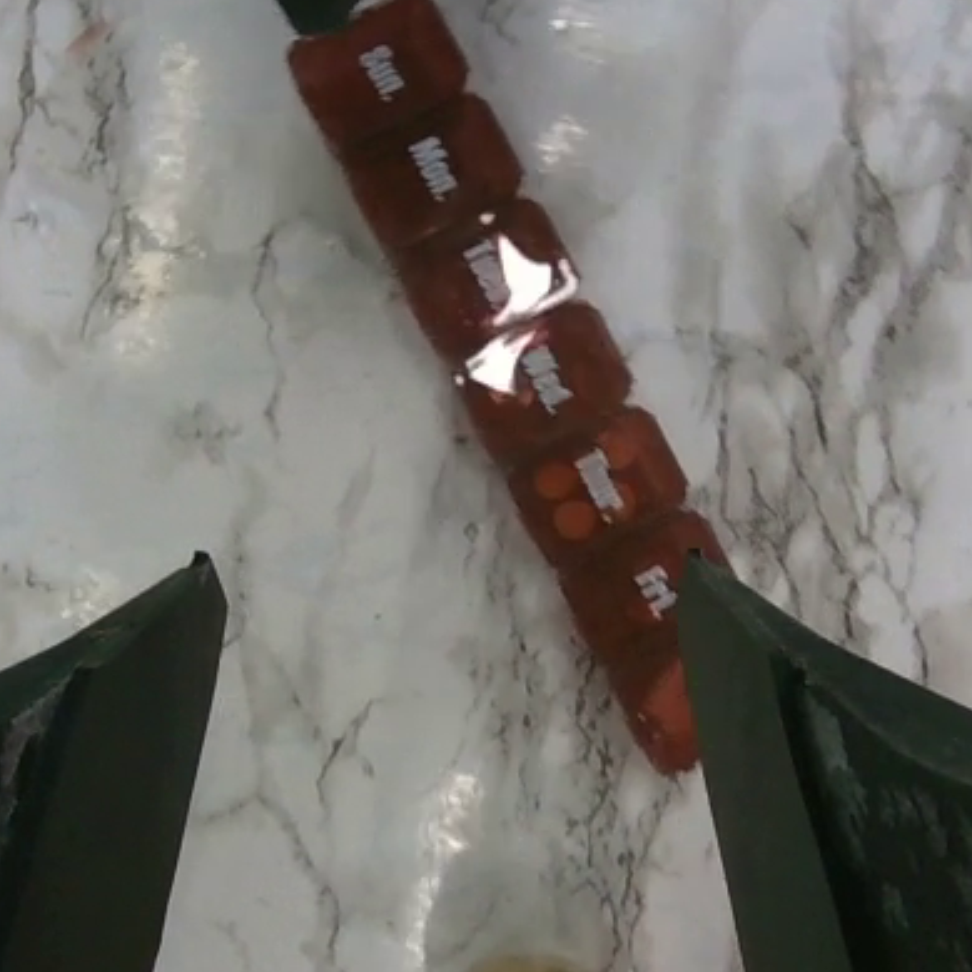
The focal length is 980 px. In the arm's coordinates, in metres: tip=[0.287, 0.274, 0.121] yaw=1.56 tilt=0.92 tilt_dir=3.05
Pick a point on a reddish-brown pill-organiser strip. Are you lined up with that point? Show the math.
Reddish-brown pill-organiser strip: at (432, 165)
Going straight down, the gripper lands at: (418, 560)
Offset right in the image: about 0.003 m
Offset up in the image: about 0.095 m
Image right, in the arm's axes = (cos(yaw), sin(yaw)) = (cos(1.56), sin(1.56)) = (0.011, 1.000)
Image up, in the arm's axes = (-sin(yaw), cos(yaw)) = (-1.000, 0.011)
Move = offset right * image right + offset up * image up = 0.003 * (0.011, 1.000) + 0.095 * (-1.000, 0.011) = (-0.095, 0.004) m
Goal = tip + move = (0.287, 0.274) + (-0.095, 0.004) = (0.192, 0.278) m
Distance to move = sqrt((-0.095)^2 + 0.004^2) = 0.095 m
Lined up (within 0.02 m)? 0.095 >= 0.02, so no
